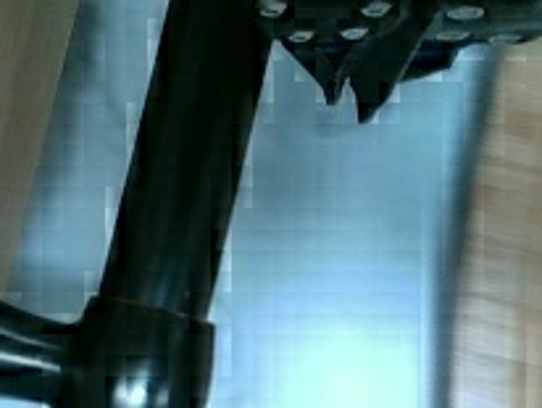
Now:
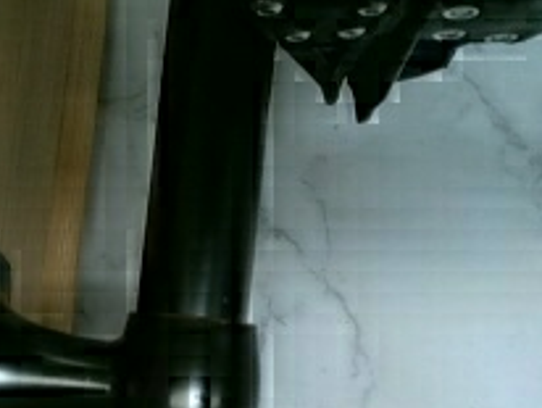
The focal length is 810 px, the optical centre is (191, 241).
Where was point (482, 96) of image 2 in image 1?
[102, 74]
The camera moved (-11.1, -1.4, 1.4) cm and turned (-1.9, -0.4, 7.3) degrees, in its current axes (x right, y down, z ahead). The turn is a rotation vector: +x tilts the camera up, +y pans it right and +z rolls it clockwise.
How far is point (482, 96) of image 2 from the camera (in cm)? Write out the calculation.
In image 1: (102, 74)
Lens distortion: small
Corrected for the turn = (102, 74) rotated by (1.9, 0.4, -7.3) degrees = (85, 58)
Disparity in x = 85 − 482 = -397 px
Pixels from centre = 85 − 191 = -106 px
Depth = (focal length × move right − pixels from centre × move ahead) / disparity = (810 × (-11.1) − (-106) × 1.4) / (-397) = (-8991 − (-148.4)) / (-397) = -8842.6 / (-397) = 22.3 cm
